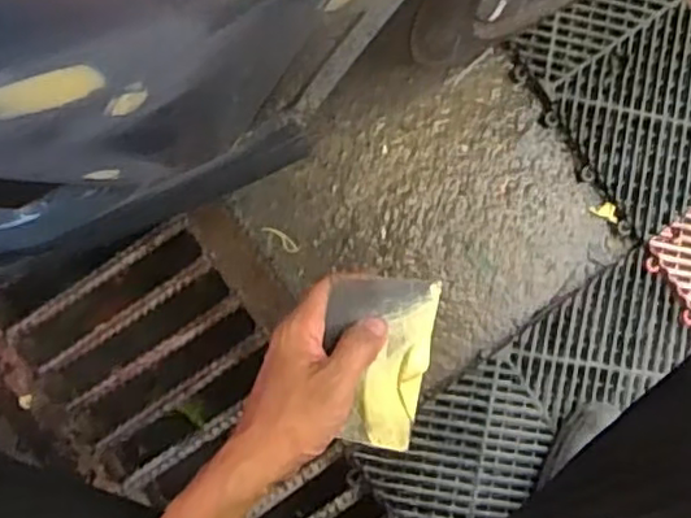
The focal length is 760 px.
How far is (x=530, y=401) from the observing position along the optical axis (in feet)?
2.687

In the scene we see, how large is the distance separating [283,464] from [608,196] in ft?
1.758

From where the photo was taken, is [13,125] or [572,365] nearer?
[13,125]

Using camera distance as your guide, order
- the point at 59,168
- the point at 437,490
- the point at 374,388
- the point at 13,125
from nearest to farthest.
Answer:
the point at 13,125, the point at 59,168, the point at 374,388, the point at 437,490

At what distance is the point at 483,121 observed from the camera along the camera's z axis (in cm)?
83.8

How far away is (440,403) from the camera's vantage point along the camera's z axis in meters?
0.815

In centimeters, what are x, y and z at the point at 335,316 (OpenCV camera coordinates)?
(-0.6, 3.8, 50.3)

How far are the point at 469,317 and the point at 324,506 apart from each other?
261mm

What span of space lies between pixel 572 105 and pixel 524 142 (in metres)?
0.065

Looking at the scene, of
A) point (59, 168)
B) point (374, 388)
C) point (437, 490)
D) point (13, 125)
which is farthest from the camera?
point (437, 490)

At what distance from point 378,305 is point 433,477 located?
36.5 centimetres

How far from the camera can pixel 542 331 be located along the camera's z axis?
82.8cm

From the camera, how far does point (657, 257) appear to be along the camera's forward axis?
82.7 centimetres

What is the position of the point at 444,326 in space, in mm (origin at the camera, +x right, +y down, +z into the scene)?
(109, 74, 826)

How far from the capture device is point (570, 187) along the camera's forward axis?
84.3cm

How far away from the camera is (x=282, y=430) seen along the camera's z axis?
1.507 ft

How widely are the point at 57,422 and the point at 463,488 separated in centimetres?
43.7

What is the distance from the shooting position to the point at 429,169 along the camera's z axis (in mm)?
834

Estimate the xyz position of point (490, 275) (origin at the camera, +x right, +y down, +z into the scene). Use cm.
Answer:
(16.0, 1.9, 82.9)

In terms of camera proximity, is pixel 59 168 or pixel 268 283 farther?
pixel 268 283

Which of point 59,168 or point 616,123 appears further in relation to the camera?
point 616,123

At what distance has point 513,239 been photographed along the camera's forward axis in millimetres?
833

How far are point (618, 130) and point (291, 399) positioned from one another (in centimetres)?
55.2
